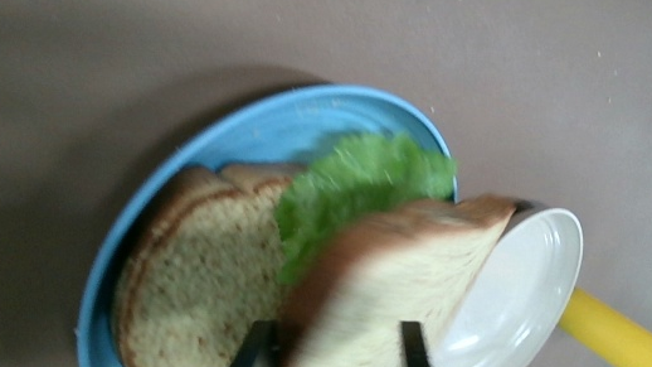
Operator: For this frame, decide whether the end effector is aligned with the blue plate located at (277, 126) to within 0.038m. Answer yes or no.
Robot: No.
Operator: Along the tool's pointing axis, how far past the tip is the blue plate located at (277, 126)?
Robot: 5.9cm.
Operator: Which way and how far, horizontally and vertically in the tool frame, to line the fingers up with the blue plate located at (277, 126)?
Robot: Left 3.0cm; up 7.3cm.
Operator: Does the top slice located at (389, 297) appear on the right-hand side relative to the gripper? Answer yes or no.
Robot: Yes.
